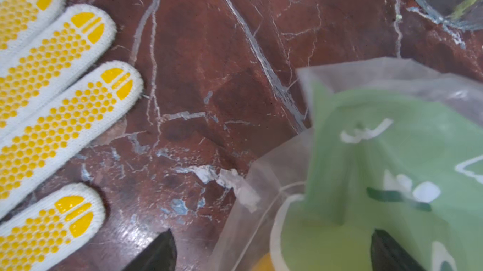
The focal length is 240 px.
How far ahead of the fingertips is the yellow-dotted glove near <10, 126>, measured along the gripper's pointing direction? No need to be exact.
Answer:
5 centimetres
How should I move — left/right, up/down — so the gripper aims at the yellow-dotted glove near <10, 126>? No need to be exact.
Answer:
Left by 14 centimetres, up by 2 centimetres
